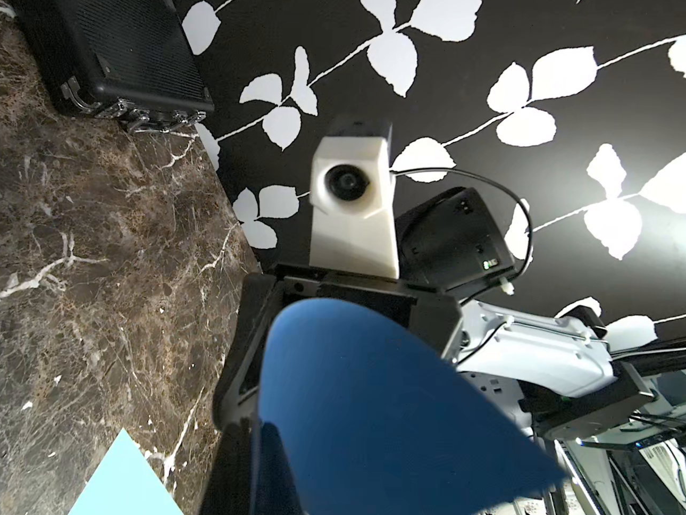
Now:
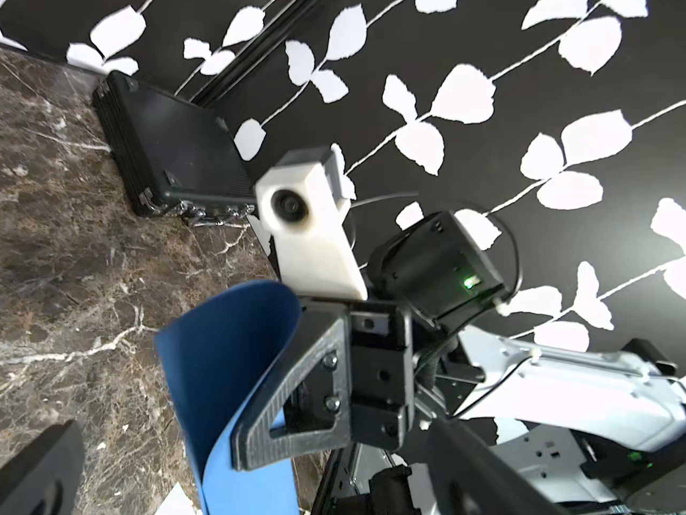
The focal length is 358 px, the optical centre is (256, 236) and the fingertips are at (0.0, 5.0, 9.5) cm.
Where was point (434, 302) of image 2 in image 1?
[447, 278]
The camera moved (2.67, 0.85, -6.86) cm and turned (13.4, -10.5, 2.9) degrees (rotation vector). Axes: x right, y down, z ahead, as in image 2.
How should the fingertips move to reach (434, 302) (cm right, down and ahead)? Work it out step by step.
In image 1: (447, 278)
Lens distortion: small
Corrected for the turn = (447, 278) rotated by (-13.4, 10.5, -2.9) degrees = (562, 365)
Parallax in x = 562 − 434 = 128 px
Pixels from centre = 562 − 256 = 306 px
Depth = (focal length × move right − pixels from centre × move ahead) / parallax = (358 × 2.67 − 306 × (-6.86)) / 128 = (955.86 − (-2099.16)) / 128 = 3055.02 / 128 = 23.9 cm
Right of the camera ≈ 11.9 cm
Down from the camera ≈ 4.2 cm
Offset = (right, down, depth) − fingertips = (11.9, 4.2, 23.9) − (0.0, 5.0, 9.5) = (11.9, -0.8, 14.4) cm
Is that point where the fingertips would close? no
